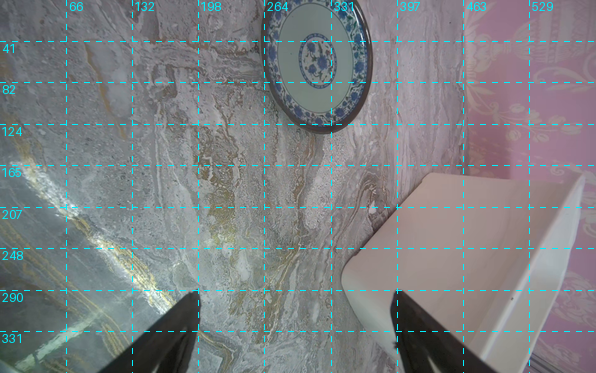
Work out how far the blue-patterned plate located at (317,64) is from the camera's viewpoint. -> 24.5 cm
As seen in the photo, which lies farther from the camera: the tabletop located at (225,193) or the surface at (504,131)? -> the surface at (504,131)
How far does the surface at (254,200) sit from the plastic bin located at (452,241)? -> 26.0 cm
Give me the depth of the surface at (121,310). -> 19.4 cm
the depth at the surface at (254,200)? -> 24.0 cm
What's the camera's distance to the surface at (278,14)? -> 20.7 cm
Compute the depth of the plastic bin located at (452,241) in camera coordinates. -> 27.3 cm
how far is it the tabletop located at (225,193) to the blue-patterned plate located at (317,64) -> 17.3 cm
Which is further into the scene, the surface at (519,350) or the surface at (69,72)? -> the surface at (519,350)
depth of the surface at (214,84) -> 19.8 cm
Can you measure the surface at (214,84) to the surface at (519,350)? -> 54.2 cm
